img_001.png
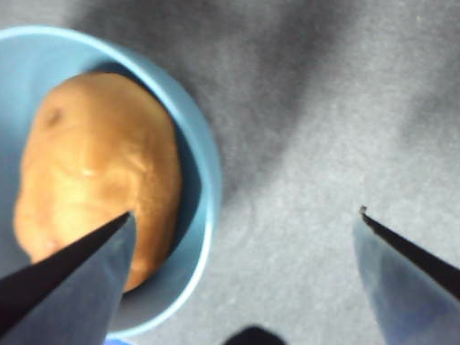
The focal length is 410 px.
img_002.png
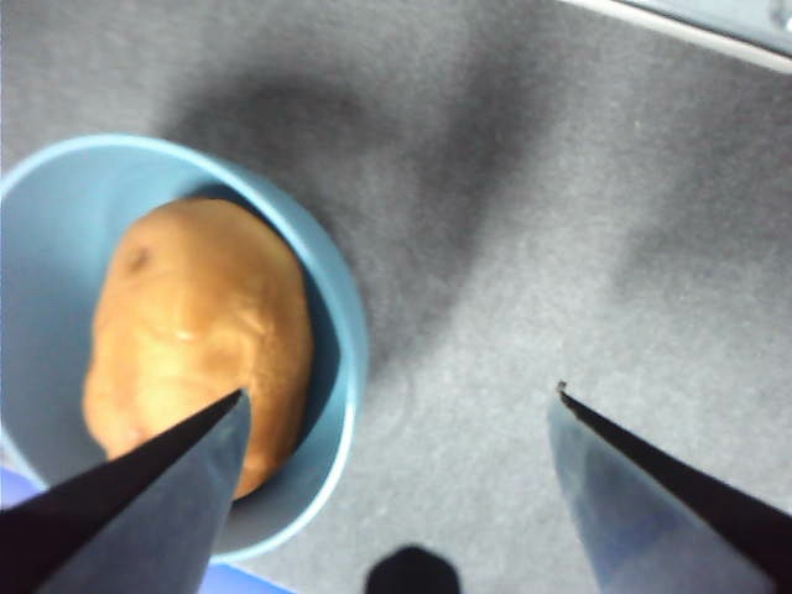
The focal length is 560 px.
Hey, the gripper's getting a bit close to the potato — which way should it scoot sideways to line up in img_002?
left
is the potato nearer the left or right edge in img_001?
left
